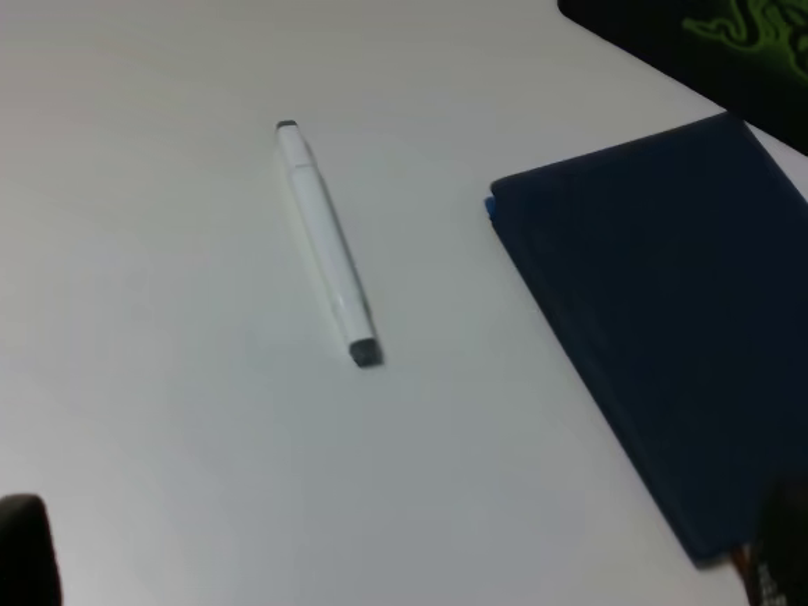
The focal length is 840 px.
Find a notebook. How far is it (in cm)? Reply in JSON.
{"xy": [658, 250], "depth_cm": 43.9}
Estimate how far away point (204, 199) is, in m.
0.460
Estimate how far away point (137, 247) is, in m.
0.441
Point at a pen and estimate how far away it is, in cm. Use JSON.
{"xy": [314, 202], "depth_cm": 45.8}
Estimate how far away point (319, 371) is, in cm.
40.6
